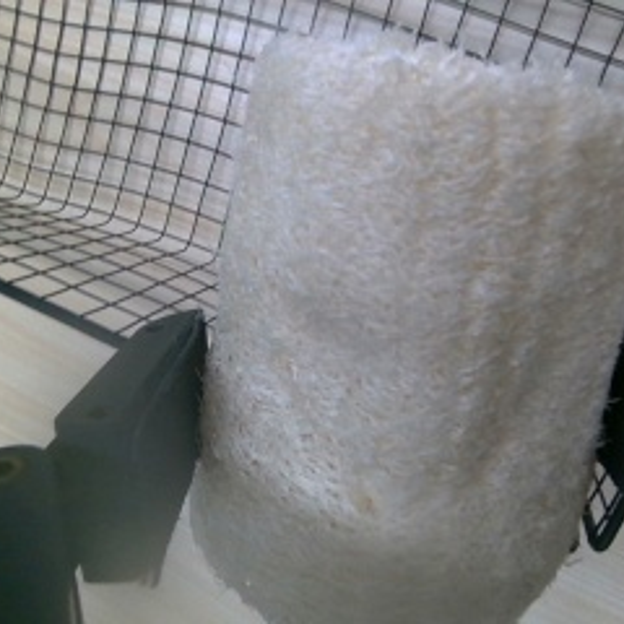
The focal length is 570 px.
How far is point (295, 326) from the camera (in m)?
0.07
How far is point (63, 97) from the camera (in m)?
0.25
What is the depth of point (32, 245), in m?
0.27
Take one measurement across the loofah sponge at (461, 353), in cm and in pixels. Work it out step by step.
True size ≈ 5.4 cm
Edge pixels: (218, 305), (606, 382)
Size in the image = √((606 − 218)² + (382 − 305)²) = 396 px
